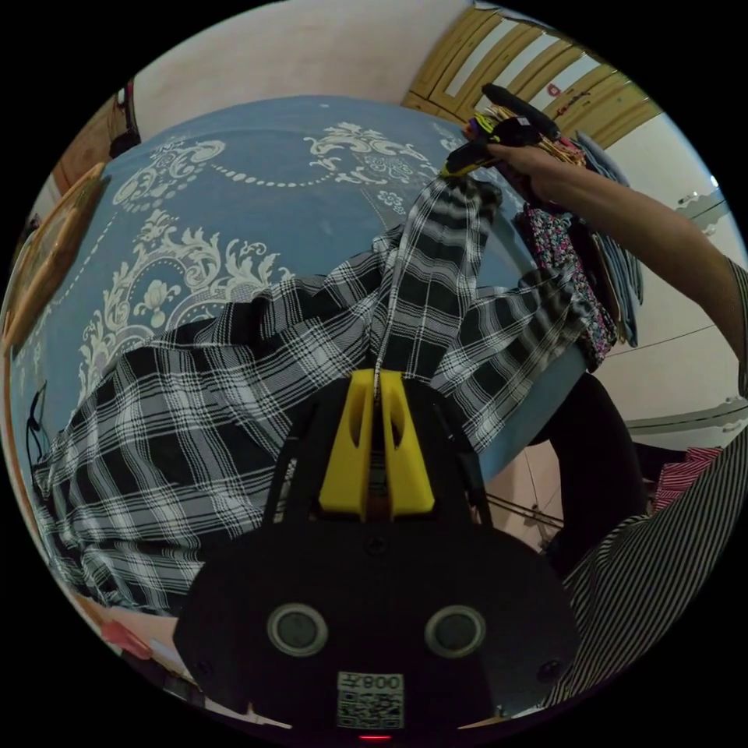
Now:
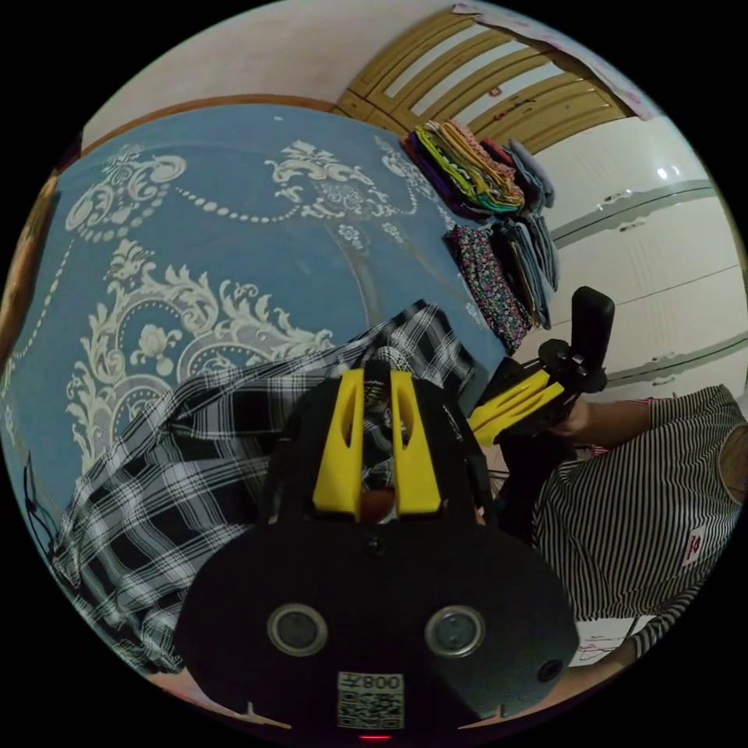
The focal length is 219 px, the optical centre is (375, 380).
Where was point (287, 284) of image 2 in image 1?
[302, 243]
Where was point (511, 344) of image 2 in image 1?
[594, 356]
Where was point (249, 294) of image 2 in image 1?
[256, 252]
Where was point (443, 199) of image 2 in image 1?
[513, 185]
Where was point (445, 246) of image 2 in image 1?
[515, 229]
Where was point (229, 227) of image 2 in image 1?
[254, 193]
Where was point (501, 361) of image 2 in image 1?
[579, 378]
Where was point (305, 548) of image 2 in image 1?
on the gripper
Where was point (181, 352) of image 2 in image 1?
[176, 306]
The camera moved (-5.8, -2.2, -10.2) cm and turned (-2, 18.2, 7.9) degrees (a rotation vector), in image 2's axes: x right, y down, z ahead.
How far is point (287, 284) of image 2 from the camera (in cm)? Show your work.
Same point in image 1: (302, 243)
Lens distortion: too large to triangulate
Estimated depth ≈ 29.2 cm
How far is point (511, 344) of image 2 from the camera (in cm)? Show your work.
Same point in image 1: (594, 356)
Lens distortion: too large to triangulate
Estimated depth ≈ 61.1 cm
